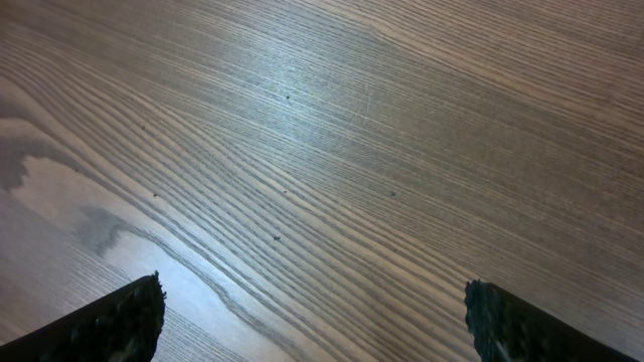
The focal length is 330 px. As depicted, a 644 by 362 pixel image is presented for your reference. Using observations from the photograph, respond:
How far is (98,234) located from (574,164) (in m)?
0.38

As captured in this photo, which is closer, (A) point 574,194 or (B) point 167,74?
(A) point 574,194

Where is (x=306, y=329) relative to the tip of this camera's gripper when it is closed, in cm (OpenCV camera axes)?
(-1.1, 7.9, 15.3)

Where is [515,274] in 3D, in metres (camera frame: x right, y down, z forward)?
(0.130, 0.062, 0.218)

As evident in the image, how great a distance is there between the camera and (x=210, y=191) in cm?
26.9

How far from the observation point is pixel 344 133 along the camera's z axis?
246mm

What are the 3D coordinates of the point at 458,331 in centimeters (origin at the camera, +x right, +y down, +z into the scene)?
(9.4, 10.4, 22.5)

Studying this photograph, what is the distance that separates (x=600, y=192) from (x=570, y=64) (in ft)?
0.28

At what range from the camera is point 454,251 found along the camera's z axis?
227mm

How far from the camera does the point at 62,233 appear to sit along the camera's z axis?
302 millimetres

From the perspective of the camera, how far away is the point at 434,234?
230 millimetres

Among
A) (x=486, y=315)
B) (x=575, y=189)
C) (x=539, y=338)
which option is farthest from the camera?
(x=575, y=189)

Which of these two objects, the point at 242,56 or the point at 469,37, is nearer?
the point at 469,37

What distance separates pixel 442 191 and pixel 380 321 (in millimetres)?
104

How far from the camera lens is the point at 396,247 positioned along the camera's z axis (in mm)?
236

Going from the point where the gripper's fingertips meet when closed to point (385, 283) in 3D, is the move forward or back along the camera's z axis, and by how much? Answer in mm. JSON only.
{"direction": "forward", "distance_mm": 141}

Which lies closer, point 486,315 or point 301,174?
point 486,315

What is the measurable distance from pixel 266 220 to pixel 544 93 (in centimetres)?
21.8

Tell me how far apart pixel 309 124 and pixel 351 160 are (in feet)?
0.14

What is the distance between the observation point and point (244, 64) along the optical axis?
10.45 inches

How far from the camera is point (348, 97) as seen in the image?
24.6 cm

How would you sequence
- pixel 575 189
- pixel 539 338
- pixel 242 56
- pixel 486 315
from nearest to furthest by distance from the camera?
pixel 539 338 < pixel 486 315 < pixel 575 189 < pixel 242 56

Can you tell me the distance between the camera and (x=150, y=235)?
0.28m

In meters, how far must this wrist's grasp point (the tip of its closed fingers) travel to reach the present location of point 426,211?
0.16

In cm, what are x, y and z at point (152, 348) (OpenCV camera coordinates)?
(-4.8, 4.7, 9.1)

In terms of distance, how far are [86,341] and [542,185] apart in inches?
9.76

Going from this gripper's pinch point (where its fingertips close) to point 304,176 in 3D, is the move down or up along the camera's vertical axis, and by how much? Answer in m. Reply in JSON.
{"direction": "up", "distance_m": 0.038}
